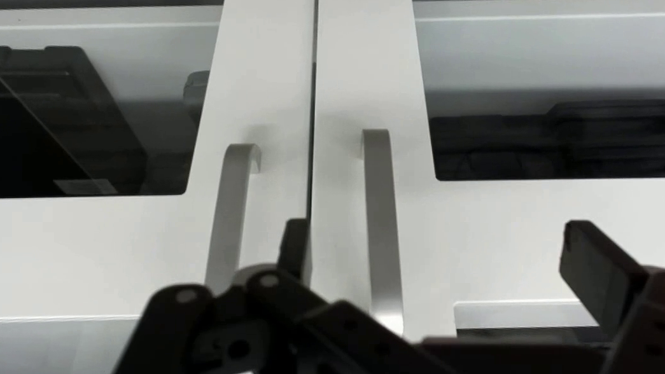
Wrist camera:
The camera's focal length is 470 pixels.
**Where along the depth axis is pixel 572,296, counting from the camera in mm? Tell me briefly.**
Seen from the camera, pixel 572,296 lies at a depth of 209 mm.

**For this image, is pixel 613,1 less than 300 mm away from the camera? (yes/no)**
No.

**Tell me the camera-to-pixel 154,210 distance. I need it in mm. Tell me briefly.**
Pixel 154,210 is at a depth of 245 mm.

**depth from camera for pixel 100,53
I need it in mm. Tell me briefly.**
The camera is separated from pixel 100,53 by 434 mm.

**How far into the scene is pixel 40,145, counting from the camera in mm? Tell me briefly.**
The range from the camera to pixel 40,145 is 469 mm.

